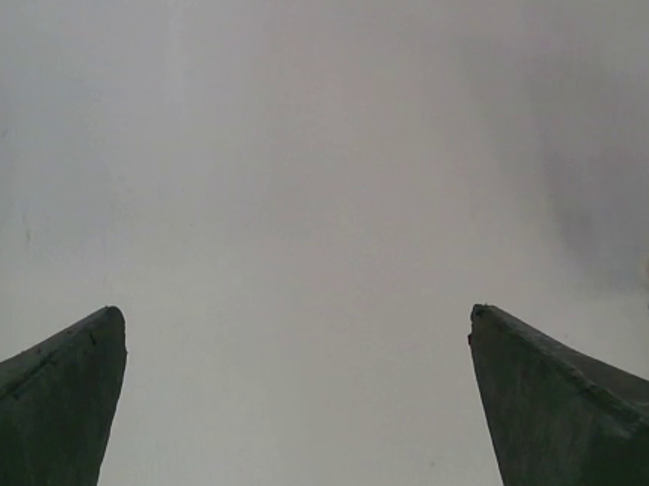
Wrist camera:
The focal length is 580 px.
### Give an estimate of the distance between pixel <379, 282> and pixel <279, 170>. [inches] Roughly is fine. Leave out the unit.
4

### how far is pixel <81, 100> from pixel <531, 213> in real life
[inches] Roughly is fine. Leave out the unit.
14

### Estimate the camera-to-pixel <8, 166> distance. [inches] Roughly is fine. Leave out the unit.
12

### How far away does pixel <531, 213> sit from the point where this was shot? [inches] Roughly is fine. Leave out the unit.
20

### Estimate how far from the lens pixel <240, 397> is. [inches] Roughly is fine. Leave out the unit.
14

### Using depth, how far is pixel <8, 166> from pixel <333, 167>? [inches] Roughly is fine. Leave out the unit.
8

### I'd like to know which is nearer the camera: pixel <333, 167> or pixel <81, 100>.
pixel <81, 100>

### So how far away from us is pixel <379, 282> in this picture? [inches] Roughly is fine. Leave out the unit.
16

